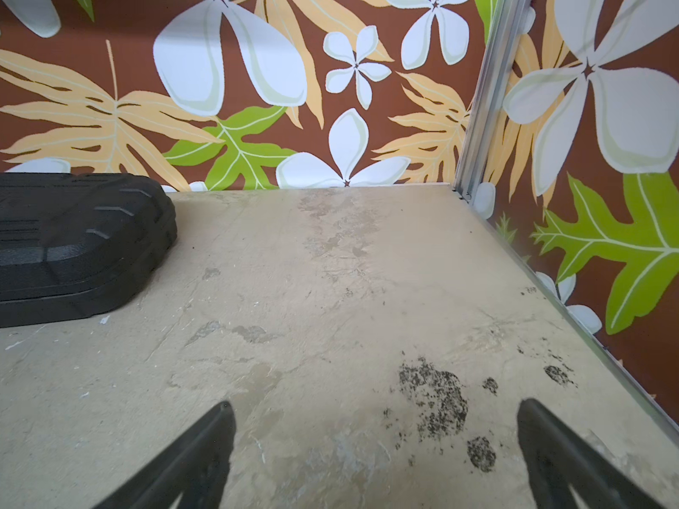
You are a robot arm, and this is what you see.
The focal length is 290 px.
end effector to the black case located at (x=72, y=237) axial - 133 millimeters
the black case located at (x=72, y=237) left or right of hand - left
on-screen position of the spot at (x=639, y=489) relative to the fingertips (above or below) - below
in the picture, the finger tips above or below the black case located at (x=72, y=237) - below
